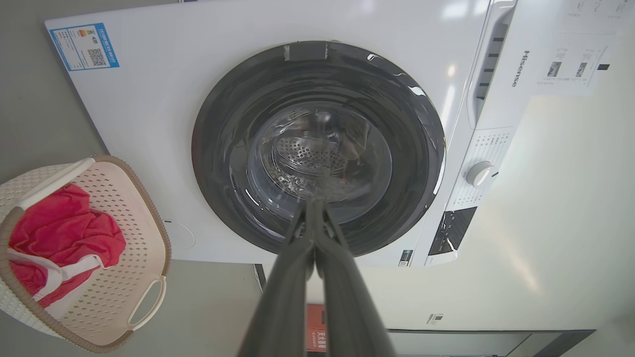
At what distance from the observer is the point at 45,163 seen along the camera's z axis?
40.3 centimetres

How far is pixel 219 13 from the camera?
349 mm

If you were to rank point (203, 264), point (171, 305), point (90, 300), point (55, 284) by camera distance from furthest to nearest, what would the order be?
point (203, 264) → point (171, 305) → point (90, 300) → point (55, 284)

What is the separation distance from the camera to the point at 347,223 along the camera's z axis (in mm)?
567

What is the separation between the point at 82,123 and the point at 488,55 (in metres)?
0.74

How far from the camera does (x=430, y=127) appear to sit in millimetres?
384

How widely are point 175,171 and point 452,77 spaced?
0.56 m

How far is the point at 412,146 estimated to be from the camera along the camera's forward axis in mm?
420

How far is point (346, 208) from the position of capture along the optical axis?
22.31 inches

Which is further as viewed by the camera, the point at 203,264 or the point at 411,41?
the point at 203,264

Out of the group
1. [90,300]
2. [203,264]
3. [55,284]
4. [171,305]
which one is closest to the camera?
[55,284]

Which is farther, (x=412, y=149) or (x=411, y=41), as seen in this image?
(x=412, y=149)

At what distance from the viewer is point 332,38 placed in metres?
0.36

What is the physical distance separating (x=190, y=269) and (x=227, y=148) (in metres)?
0.59

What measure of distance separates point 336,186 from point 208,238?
36.8 centimetres

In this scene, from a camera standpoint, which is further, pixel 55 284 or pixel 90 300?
pixel 90 300

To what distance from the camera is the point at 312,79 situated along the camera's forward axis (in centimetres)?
37.1

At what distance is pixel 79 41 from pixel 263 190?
41.6 centimetres

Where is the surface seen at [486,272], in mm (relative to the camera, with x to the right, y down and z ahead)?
(738, 436, 1017)

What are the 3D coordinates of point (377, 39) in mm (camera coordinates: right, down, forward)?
(91, -194, 352)

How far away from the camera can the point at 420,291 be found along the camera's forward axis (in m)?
1.07

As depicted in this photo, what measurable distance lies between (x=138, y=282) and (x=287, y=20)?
0.57 meters

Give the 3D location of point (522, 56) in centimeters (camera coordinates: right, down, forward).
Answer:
(31.3, -17.6, 35.2)
